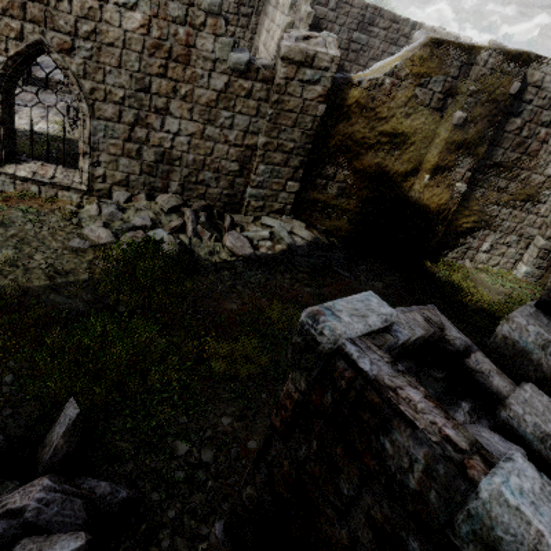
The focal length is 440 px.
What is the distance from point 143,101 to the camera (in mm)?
10327

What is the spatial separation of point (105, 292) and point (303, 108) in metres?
6.22

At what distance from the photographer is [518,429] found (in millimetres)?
2259

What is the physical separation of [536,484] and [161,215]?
34.2ft

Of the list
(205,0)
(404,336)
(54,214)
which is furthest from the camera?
(54,214)

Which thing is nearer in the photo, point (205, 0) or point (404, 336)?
point (404, 336)

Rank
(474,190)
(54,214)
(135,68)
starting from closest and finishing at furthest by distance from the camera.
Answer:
(135,68)
(54,214)
(474,190)

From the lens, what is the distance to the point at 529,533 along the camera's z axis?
4.44 ft

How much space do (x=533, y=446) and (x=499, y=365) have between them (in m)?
0.79

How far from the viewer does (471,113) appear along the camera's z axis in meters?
11.1

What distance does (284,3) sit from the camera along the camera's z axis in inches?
516

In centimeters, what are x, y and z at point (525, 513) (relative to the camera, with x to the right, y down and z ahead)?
(77, 73, 138)

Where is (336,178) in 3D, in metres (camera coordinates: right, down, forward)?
(1.71, -2.75, 12.10)

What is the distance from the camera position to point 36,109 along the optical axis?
16.8 meters

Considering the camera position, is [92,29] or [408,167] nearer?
[92,29]

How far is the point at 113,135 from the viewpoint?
10734 mm

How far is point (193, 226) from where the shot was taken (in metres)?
10.9

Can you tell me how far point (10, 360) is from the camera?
270 inches

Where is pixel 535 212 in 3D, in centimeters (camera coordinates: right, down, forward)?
(820, -203, 1365)

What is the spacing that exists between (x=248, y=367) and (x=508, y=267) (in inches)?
441

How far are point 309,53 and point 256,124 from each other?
2.12 m

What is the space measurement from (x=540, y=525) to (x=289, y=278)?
9.62m

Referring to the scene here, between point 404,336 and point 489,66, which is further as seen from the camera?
point 489,66
